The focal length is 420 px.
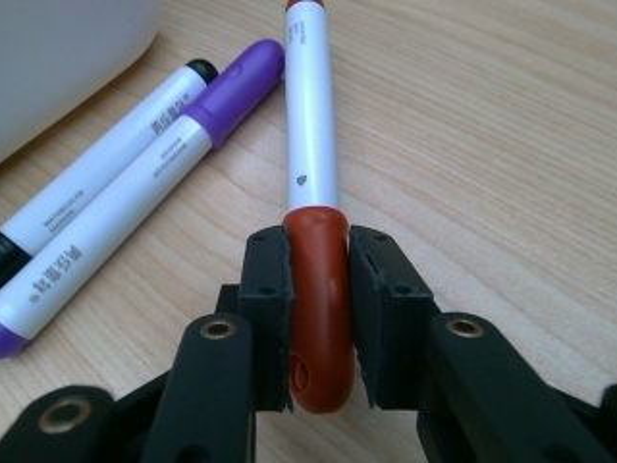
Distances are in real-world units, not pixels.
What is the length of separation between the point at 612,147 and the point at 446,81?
0.06 m

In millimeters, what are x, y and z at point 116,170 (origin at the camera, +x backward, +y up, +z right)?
(-130, 19, -61)

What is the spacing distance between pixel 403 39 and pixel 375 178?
0.232ft

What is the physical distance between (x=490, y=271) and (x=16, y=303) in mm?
136

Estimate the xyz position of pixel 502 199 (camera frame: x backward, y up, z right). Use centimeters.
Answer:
(-14.0, 1.0, 6.3)

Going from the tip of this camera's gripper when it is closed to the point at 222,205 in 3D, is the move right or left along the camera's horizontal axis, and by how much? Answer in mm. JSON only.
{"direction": "left", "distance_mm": 30}

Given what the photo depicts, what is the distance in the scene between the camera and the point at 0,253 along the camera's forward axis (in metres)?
0.11

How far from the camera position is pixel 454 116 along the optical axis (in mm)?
156

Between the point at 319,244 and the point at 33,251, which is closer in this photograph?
the point at 319,244

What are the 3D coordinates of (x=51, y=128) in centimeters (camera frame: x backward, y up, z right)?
(-15.1, 3.9, -9.7)

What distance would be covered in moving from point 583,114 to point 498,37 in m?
0.05

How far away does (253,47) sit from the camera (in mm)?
151

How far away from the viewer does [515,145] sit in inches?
5.91

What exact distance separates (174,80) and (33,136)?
0.05 metres

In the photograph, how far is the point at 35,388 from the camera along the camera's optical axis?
0.11 m

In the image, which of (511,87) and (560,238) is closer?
(560,238)

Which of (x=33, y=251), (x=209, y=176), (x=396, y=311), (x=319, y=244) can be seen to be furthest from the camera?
(x=209, y=176)

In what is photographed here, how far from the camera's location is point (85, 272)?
0.12 m

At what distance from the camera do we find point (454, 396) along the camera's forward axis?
0.195ft

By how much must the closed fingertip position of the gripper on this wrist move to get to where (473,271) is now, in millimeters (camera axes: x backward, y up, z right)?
(-16, -5, 47)

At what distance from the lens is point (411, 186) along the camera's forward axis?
0.14 m

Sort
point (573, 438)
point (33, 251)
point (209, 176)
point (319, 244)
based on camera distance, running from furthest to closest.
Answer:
point (209, 176) > point (33, 251) > point (319, 244) > point (573, 438)

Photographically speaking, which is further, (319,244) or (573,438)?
(319,244)

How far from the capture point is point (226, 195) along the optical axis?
0.457ft

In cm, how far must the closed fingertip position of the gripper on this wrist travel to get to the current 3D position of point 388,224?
3.4

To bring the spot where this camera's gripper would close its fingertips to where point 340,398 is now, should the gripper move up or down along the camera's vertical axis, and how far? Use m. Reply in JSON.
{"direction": "down", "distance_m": 0.027}

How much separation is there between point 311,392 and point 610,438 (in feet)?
0.16
